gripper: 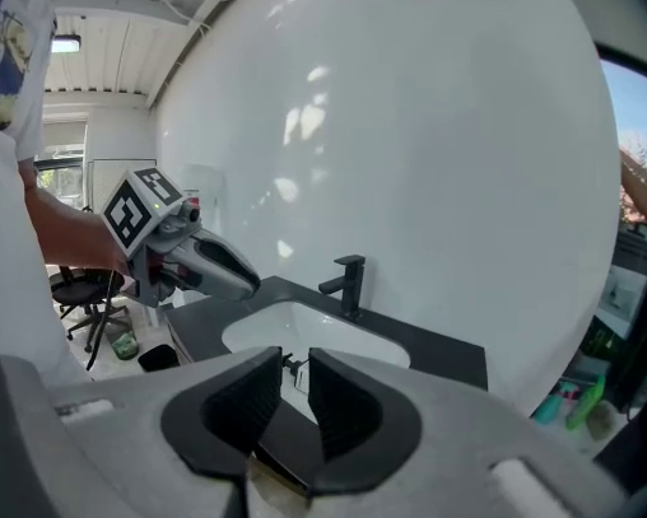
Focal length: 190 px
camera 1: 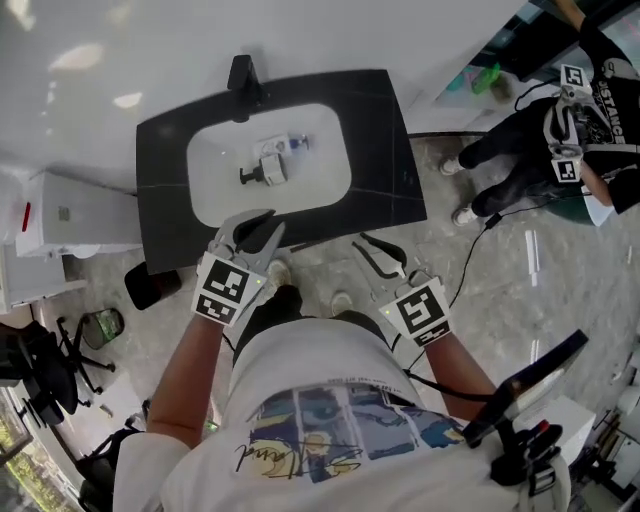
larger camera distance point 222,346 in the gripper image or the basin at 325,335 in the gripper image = The basin at 325,335 in the gripper image
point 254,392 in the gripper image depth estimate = 7 centimetres
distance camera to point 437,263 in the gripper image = 49 centimetres
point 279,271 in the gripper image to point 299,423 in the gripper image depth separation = 58 centimetres
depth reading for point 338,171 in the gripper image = 60 centimetres
